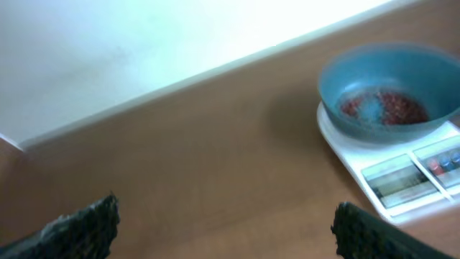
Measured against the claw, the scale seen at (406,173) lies right.
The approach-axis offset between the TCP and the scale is 17.4 centimetres.
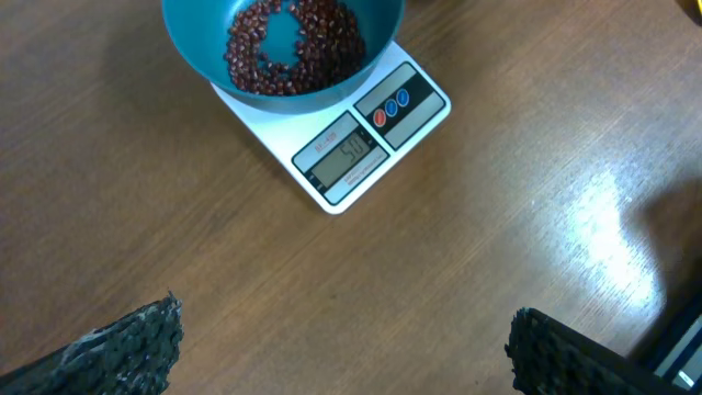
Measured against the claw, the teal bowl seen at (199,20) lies left.
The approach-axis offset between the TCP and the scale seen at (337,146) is 22.8 centimetres.
